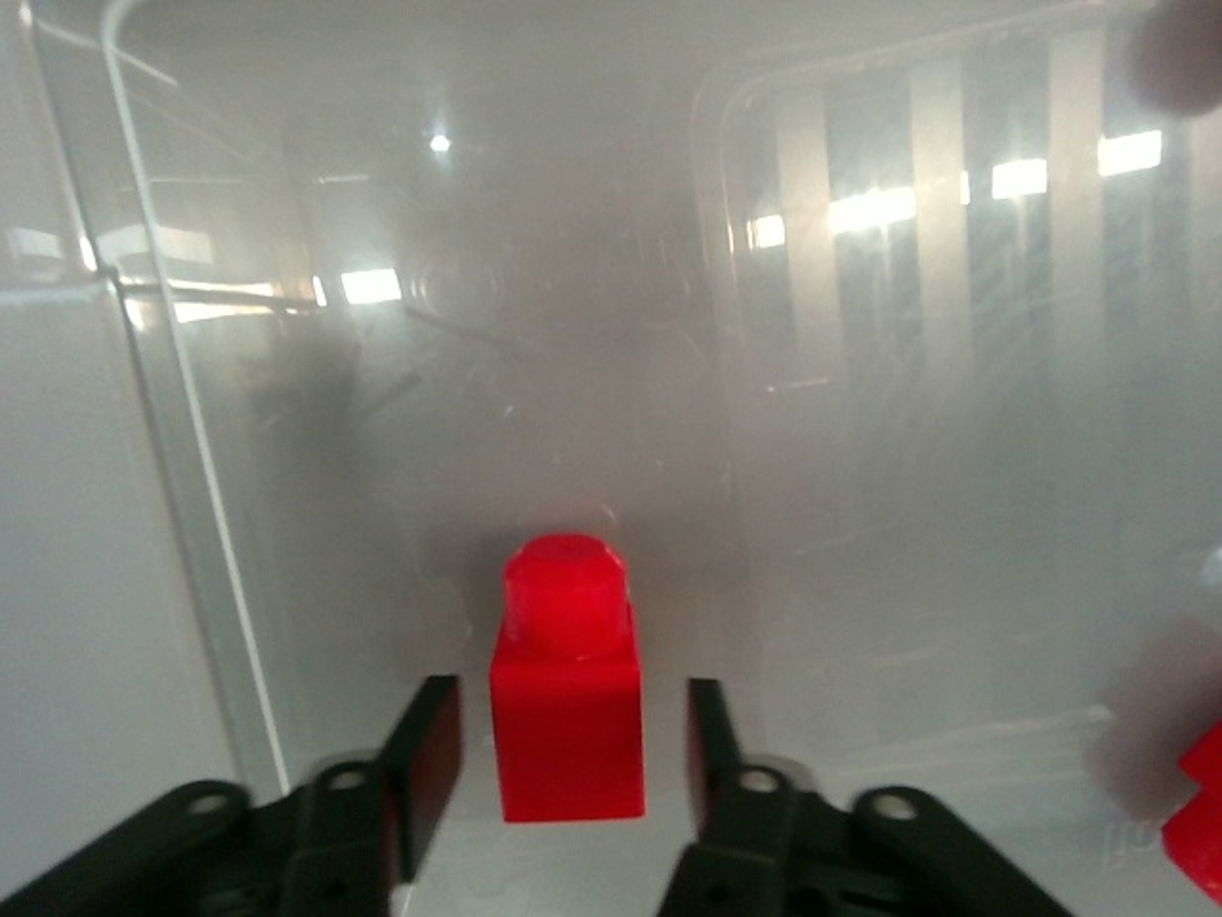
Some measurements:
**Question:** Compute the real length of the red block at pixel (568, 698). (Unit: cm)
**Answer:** 6.1

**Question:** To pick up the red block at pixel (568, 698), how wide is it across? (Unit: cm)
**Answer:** 3.0

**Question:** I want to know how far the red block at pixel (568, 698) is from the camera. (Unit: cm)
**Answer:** 14.9

